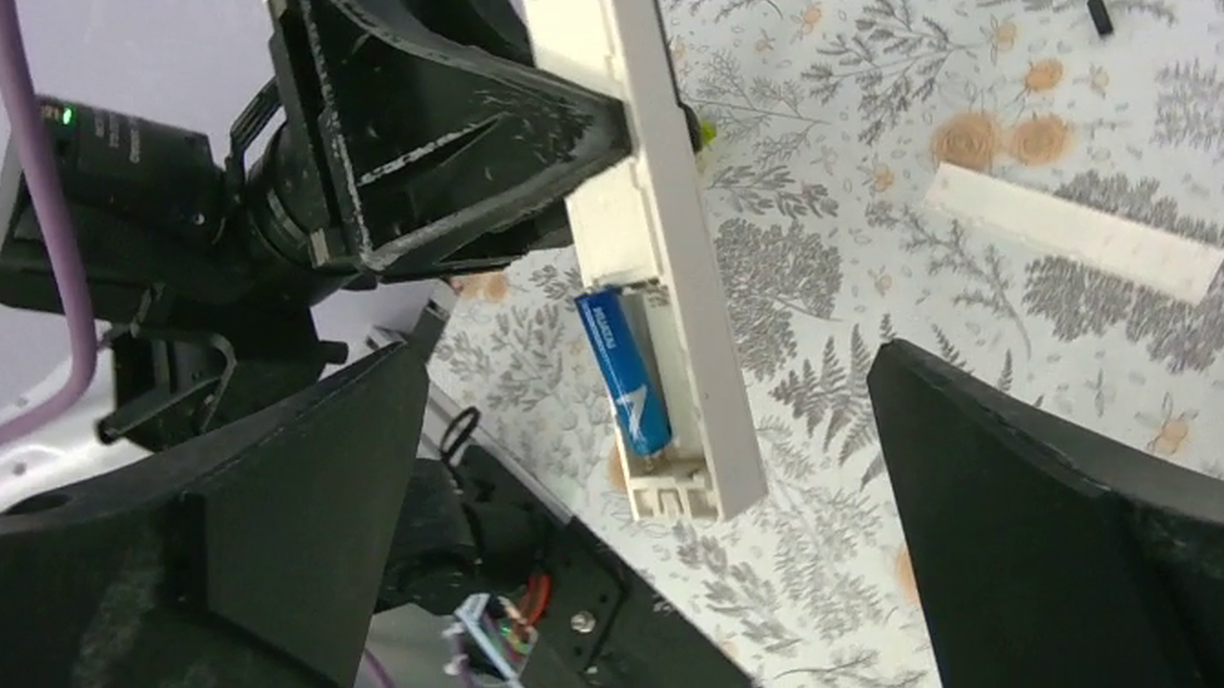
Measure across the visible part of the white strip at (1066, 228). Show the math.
Physical size ≈ 14.6 cm
Endpoints: (932, 184), (1211, 277)
Size in pixels = √((1211 - 932)² + (277 - 184)²) = 294 px
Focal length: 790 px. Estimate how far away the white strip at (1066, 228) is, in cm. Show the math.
Distance from the camera = focal length · physical size / size in pixels = 790 · 14.6 / 294 = 39.2 cm
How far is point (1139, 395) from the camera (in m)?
0.376
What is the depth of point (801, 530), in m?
0.462
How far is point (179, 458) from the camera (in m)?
0.090
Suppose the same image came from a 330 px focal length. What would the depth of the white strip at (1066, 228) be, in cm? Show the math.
Distance from the camera = focal length · physical size / size in pixels = 330 · 14.6 / 294 = 16.4 cm
